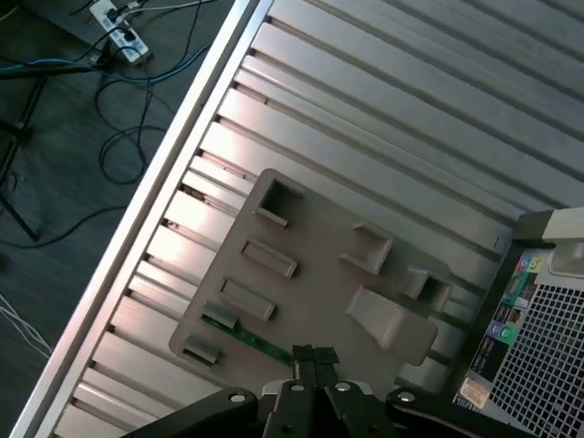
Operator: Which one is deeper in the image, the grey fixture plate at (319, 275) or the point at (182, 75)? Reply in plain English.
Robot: It's the point at (182, 75).
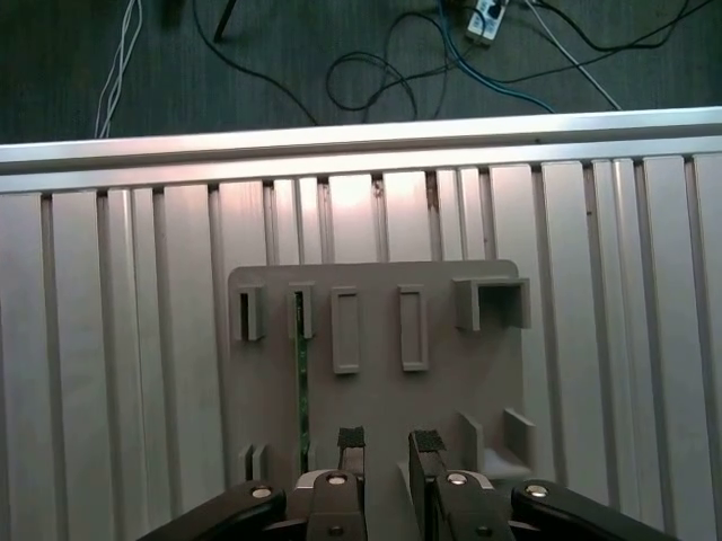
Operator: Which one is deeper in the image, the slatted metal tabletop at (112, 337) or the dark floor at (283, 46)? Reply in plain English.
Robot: It's the dark floor.
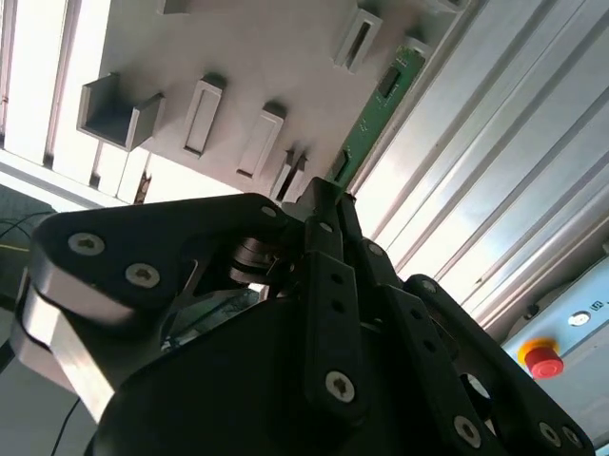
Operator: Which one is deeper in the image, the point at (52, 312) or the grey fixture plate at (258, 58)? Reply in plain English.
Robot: It's the grey fixture plate at (258, 58).
